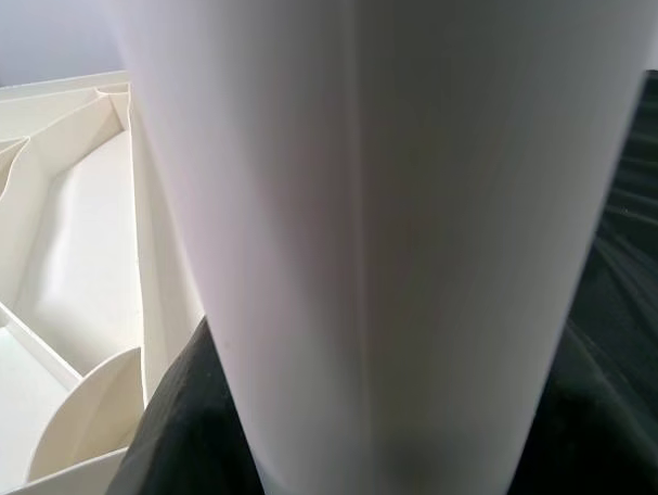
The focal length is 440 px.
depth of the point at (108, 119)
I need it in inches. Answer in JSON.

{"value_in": 12.5}

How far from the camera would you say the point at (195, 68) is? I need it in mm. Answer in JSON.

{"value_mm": 47}

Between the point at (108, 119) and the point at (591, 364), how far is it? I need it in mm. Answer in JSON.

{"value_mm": 340}

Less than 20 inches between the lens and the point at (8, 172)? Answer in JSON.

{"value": true}

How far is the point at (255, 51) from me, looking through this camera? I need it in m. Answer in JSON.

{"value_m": 0.044}

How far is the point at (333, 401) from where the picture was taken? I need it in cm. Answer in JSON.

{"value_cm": 6.2}

